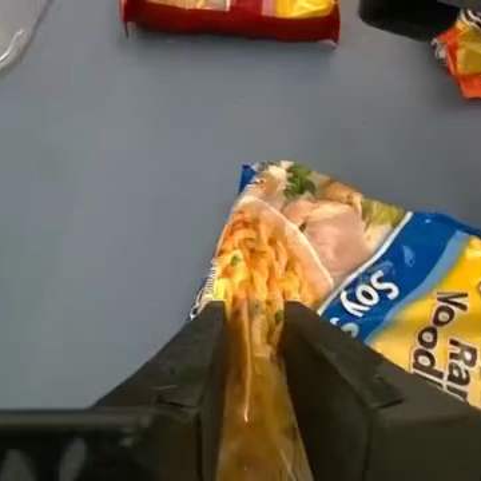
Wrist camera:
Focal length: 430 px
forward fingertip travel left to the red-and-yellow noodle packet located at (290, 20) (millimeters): 130
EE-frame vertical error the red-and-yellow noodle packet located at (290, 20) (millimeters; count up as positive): 85
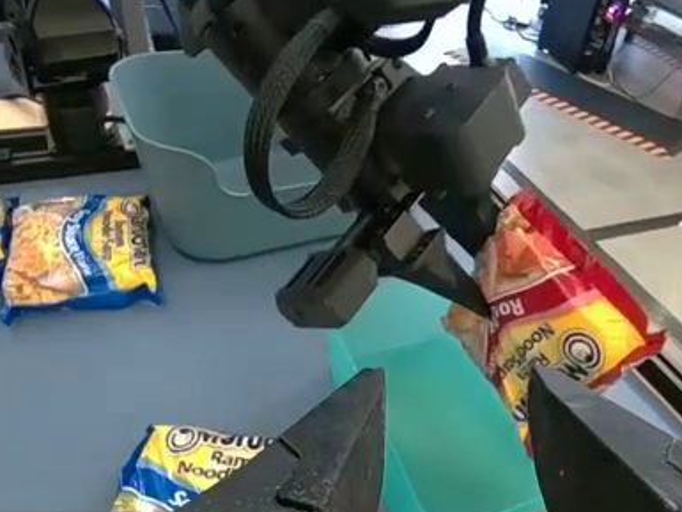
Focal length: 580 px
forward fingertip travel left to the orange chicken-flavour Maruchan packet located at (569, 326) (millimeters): 166
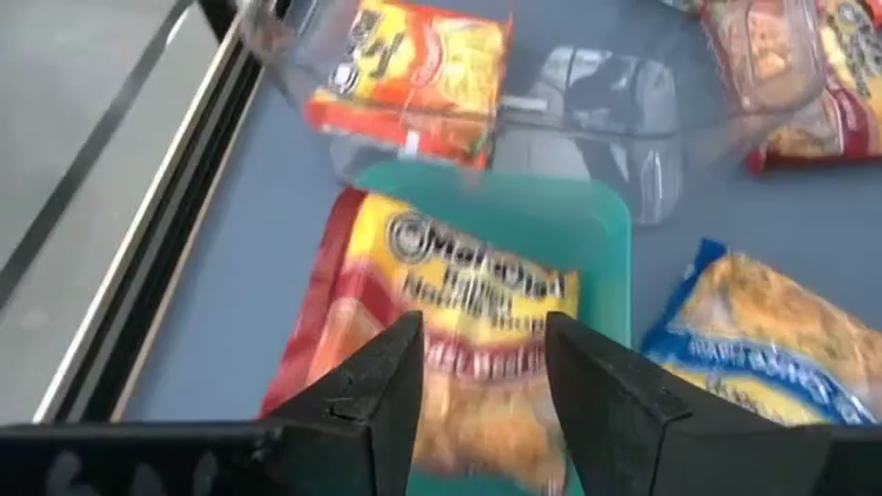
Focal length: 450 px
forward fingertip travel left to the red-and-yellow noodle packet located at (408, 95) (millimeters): 174
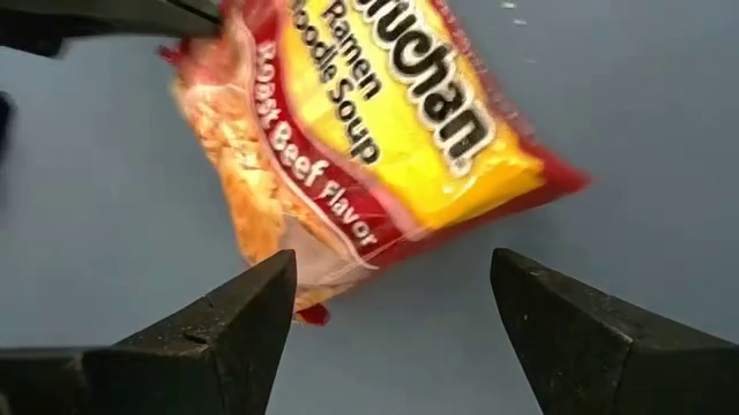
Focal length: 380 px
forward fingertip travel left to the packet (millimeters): 14
